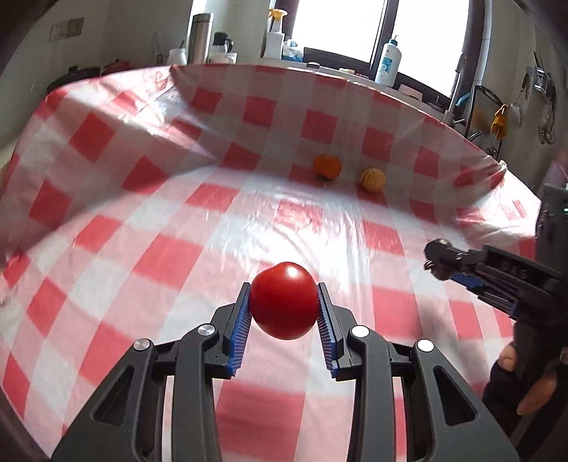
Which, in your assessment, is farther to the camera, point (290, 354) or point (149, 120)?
point (149, 120)

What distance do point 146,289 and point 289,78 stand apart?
395mm

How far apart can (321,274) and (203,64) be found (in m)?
0.46

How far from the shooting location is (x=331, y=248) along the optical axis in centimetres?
23.8

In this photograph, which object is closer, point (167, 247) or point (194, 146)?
point (167, 247)

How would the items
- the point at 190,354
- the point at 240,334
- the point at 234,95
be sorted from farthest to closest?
the point at 234,95 → the point at 240,334 → the point at 190,354

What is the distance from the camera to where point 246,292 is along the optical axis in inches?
4.35

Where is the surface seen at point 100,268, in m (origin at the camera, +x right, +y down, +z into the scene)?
(-0.184, 0.033, 0.160)

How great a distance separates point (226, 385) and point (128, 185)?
0.29 m

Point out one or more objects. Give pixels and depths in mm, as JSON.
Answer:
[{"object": "red tomato", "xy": [284, 300], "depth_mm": 98}, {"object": "checked tablecloth", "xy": [141, 231], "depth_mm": 206}, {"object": "striped yellow fruit", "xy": [372, 180], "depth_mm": 336}]

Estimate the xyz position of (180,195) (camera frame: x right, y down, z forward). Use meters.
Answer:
(-0.139, -0.053, 0.263)

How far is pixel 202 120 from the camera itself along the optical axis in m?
0.34

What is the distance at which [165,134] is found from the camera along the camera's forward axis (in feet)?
0.89

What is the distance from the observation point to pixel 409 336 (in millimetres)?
167

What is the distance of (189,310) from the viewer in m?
0.16

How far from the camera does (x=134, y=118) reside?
0.23 m

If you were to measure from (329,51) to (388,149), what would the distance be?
843mm

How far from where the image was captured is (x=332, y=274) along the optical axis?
8.29 inches
